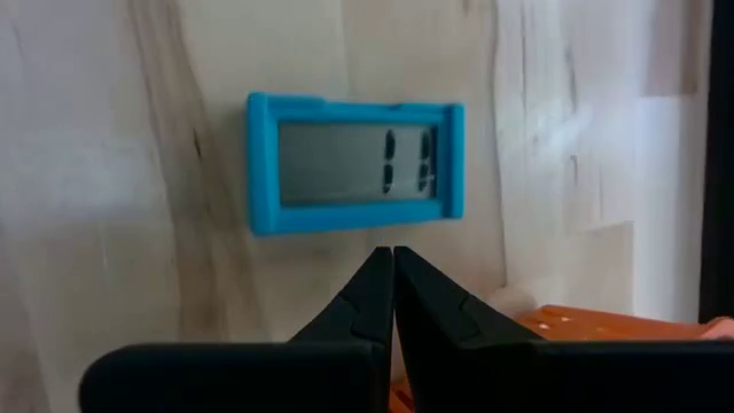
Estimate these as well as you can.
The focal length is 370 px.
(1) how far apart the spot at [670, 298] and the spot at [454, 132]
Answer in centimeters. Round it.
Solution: 17 centimeters.
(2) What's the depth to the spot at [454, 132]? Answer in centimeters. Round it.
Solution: 11 centimeters.
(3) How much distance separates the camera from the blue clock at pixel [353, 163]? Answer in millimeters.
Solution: 107 millimeters.
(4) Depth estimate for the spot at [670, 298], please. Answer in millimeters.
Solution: 193 millimeters.
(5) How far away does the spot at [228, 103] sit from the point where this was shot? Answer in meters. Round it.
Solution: 0.10 meters.
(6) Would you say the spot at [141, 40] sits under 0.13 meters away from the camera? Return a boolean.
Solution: True
